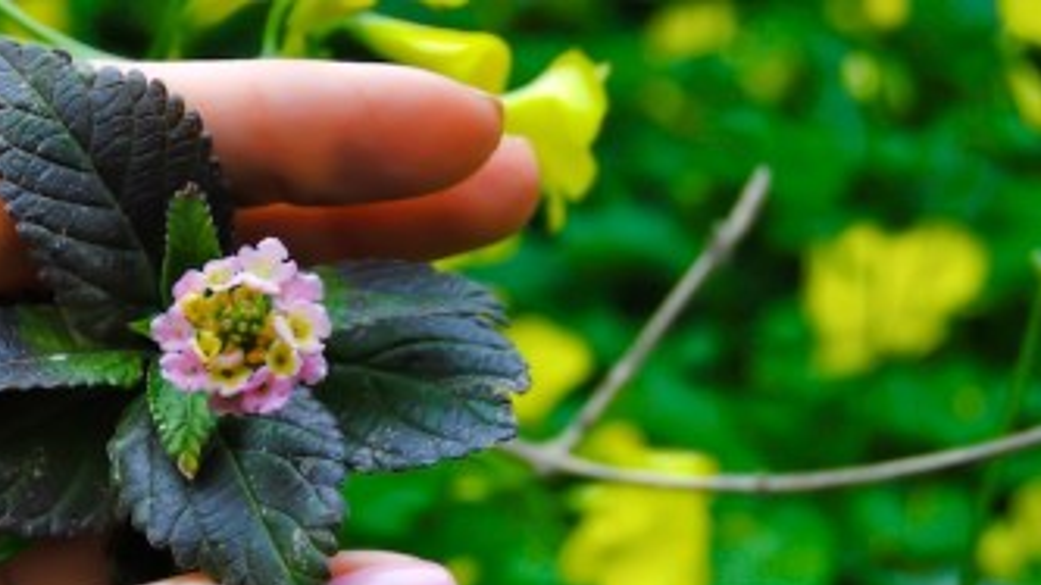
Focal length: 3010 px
Query: Not the length, the width: how wide is the dark green leaf at [92, 176] in centimeters?
Result: approximately 2.3 centimeters
Query: Which one is less deep in the scene, the dark green leaf at [92, 176] or the bare branch at [804, 483]?
Result: the dark green leaf
